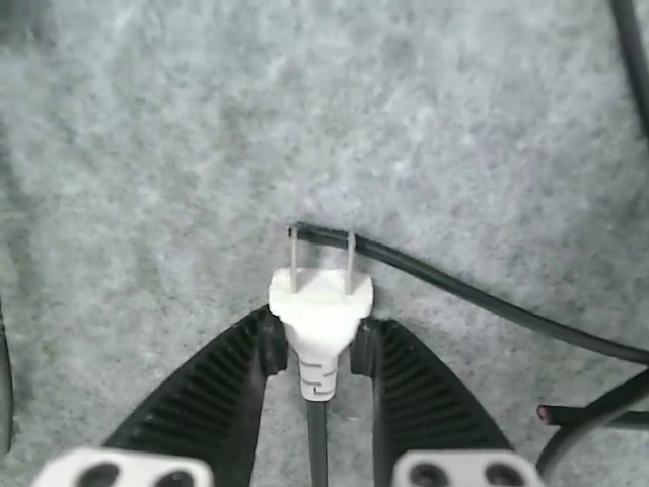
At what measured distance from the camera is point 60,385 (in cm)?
13.6

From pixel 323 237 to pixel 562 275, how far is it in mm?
53

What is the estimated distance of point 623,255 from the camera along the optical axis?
0.318 feet

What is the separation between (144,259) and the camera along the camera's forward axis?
0.113 metres

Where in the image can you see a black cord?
(477, 294)

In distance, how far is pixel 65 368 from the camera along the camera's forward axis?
13.3 centimetres

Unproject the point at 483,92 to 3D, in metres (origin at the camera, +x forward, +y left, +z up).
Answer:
(0.086, -0.028, 0.028)

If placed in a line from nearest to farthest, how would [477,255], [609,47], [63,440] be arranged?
[609,47] < [477,255] < [63,440]

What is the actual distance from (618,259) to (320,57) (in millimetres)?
74

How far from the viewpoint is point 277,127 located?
0.093 m

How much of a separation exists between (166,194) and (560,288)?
0.091 m

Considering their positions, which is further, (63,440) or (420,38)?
(63,440)

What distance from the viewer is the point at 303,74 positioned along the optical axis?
0.288ft

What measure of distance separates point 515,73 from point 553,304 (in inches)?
2.04

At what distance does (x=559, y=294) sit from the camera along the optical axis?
0.102m

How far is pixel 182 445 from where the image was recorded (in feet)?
0.266

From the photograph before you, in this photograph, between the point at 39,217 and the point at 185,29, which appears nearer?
the point at 185,29

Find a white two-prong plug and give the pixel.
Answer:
[319,292]

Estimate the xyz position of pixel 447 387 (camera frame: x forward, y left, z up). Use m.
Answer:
(0.096, -0.024, -0.030)
